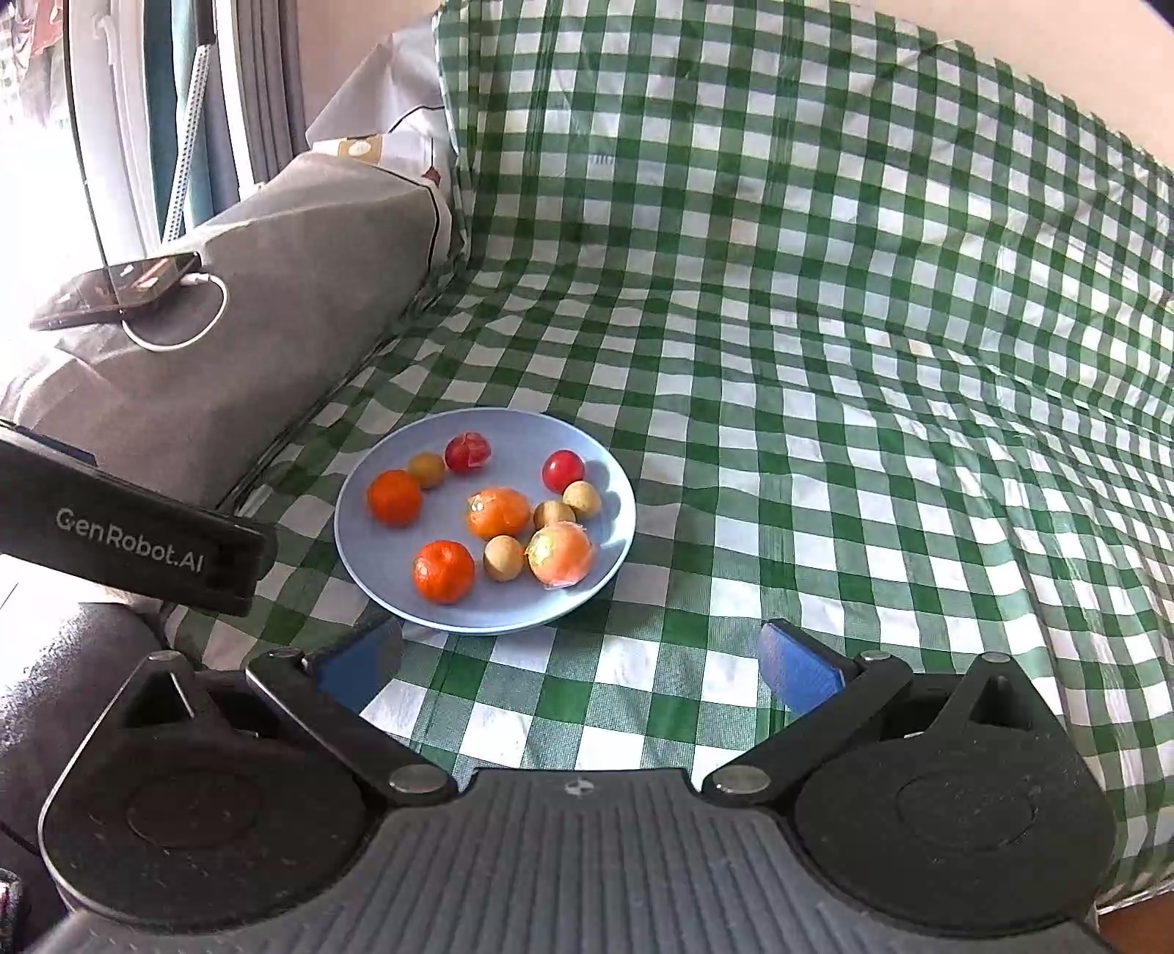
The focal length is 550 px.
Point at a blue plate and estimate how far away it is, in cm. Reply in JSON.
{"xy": [376, 555], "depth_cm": 32.6}
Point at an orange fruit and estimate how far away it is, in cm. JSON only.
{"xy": [442, 568], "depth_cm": 30.3}
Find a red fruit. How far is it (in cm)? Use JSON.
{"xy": [564, 465], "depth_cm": 37.8}
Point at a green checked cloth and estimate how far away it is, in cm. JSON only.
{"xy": [850, 286], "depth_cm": 58.5}
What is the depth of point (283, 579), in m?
0.313
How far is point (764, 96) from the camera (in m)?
0.494
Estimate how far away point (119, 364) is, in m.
0.248
